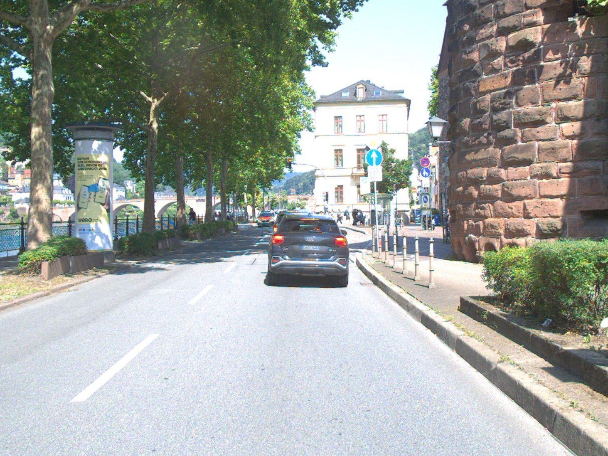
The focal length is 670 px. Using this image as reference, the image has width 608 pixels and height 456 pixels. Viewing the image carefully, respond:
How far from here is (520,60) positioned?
16.0 meters

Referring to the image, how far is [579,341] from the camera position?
6132 millimetres

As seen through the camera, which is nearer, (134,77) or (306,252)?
(306,252)

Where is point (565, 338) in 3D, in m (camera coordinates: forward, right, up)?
(6.34, 2.47, -0.99)

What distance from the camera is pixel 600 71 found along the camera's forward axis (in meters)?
15.0

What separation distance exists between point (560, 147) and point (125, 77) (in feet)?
65.5

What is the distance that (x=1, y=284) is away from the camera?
14.9 meters

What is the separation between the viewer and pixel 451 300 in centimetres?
1055

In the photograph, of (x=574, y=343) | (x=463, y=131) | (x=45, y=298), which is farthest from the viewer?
(x=463, y=131)

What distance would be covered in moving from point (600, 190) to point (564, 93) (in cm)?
228

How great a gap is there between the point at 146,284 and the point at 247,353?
27.6 feet

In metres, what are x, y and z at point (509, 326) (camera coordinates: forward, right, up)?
(7.59, 2.32, -1.06)

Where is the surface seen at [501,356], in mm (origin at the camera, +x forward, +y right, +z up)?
(6531, 1923, -1190)

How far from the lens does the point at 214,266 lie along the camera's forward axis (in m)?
19.4

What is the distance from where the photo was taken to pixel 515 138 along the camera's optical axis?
636 inches

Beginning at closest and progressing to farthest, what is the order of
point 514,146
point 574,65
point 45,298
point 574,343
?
point 574,343 → point 45,298 → point 574,65 → point 514,146

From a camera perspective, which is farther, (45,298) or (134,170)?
(134,170)

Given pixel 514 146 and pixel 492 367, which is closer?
pixel 492 367

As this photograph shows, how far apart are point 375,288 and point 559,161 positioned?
5.25 m

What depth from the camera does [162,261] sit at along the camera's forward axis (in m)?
22.9

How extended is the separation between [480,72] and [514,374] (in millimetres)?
12566

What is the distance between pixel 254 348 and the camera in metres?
7.88

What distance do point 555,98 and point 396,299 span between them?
644cm
